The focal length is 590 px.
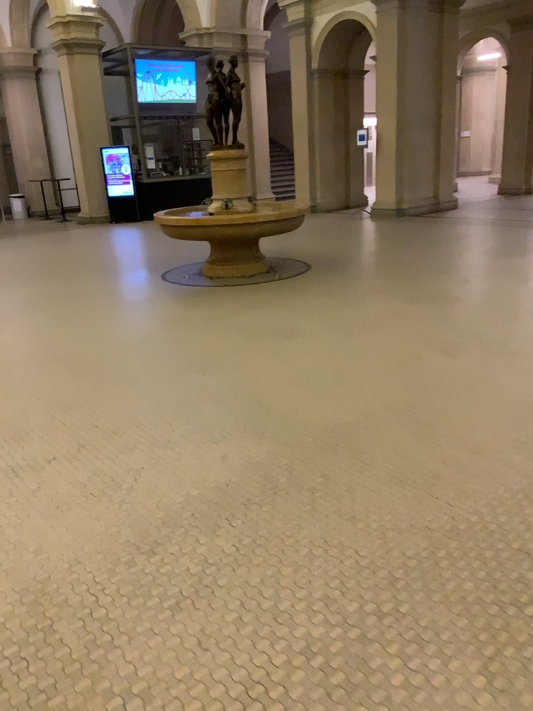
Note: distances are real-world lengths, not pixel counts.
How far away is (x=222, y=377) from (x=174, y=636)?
2.25 m

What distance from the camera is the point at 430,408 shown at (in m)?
3.33

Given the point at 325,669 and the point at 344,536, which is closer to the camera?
the point at 325,669

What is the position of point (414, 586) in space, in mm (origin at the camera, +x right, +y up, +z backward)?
(500, -802, -1989)

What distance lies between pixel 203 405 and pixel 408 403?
121 cm

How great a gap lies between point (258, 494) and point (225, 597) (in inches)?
24.8

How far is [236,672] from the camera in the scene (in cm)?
170

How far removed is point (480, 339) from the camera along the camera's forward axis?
439 centimetres

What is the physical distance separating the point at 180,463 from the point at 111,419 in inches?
29.4

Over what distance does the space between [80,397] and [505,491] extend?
256 centimetres

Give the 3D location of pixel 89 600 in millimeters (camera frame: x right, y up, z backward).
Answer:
(-601, -858, -2010)

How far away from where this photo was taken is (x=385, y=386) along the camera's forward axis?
145 inches

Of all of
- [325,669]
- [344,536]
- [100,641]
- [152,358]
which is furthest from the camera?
[152,358]

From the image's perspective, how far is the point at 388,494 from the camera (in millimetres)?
2525

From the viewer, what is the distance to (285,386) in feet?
12.4

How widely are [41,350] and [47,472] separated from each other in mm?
2081

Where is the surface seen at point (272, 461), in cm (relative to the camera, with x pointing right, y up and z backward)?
(3, -55, -286)

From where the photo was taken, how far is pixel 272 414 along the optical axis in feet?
11.1

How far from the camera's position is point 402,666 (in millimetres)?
1685

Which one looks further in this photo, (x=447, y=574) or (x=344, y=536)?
(x=344, y=536)

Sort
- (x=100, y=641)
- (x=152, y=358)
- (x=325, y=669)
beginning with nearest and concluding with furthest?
(x=325, y=669) → (x=100, y=641) → (x=152, y=358)

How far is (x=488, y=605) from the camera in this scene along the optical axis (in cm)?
189
